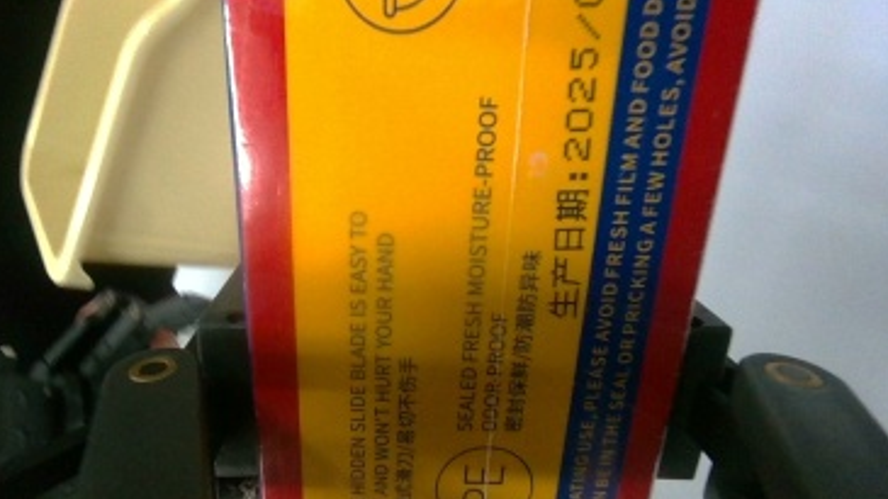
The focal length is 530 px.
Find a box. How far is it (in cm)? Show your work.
Pixel: (478, 178)
Endpoints: (242, 250), (701, 250)
Apparent size = 701 - 242 = 459 px
Physical size ≈ 5.7 cm
Depth = focal length * physical size / apparent size = 530 * 5.7 / 459 = 6.6 cm
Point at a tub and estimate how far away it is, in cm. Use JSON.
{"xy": [122, 142], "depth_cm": 27.3}
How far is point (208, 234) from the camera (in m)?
0.330
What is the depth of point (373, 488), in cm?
7.7
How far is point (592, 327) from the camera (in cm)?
6.8
